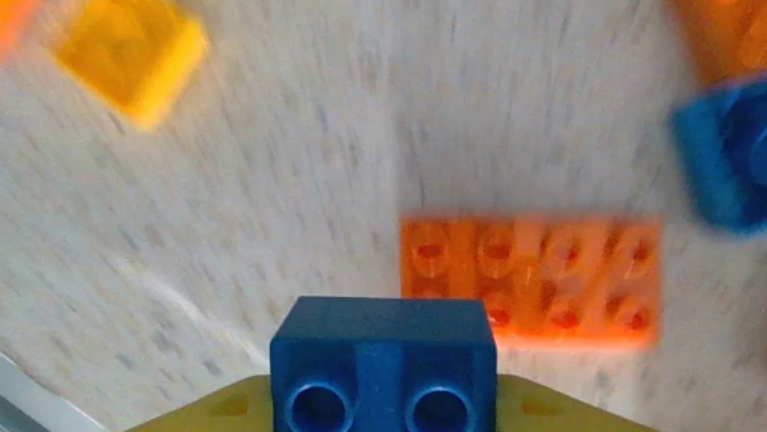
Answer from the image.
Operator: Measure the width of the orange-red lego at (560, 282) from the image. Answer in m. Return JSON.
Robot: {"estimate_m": 0.031}
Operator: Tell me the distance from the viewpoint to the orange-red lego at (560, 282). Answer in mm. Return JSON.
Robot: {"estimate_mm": 144}
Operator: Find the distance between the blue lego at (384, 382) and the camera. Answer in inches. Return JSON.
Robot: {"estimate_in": 3.1}
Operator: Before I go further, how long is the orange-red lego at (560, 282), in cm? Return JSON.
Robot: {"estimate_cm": 6.2}
